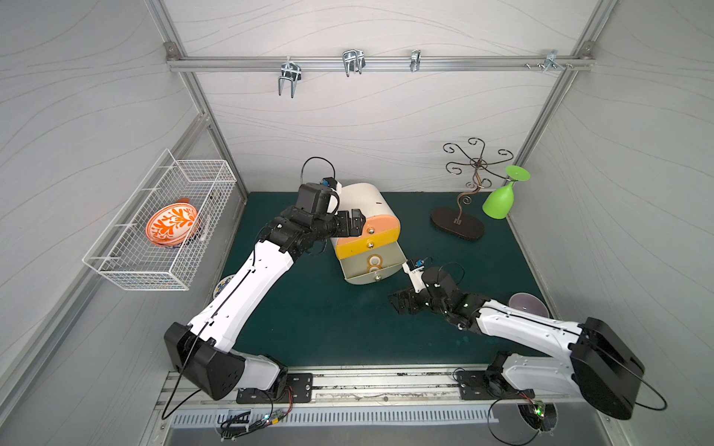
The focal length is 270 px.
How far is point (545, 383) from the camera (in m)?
0.547
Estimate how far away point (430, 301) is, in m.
0.710
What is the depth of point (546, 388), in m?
0.558
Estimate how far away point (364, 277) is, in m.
0.874
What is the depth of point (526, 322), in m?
0.522
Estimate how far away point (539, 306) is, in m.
0.858
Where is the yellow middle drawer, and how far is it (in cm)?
(346, 249), 89.6 cm
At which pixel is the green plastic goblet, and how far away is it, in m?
(498, 205), 0.888 m
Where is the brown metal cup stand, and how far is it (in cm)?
(459, 223), 111.4 cm
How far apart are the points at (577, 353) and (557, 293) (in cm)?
61.9
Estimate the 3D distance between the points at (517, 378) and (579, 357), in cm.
23.2
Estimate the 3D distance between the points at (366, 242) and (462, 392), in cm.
50.1
